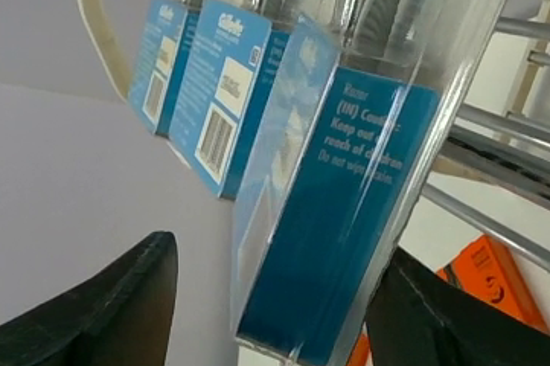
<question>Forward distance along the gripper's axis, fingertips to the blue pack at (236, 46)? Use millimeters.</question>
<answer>107 millimeters</answer>
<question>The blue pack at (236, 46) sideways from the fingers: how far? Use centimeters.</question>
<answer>Left 1.0 centimeters</answer>
